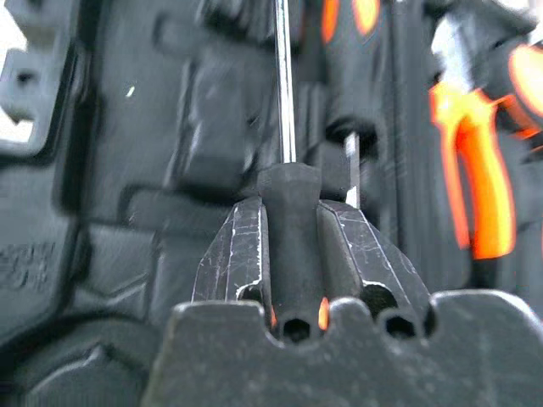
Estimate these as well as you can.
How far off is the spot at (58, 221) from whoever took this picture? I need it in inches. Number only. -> 3.6
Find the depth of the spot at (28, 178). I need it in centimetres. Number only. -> 9.2
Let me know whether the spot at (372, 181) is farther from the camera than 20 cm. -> no
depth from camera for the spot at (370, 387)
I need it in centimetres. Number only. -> 4.2
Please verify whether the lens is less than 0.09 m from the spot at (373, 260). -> yes
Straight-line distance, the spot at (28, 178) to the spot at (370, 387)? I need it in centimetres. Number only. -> 9.9
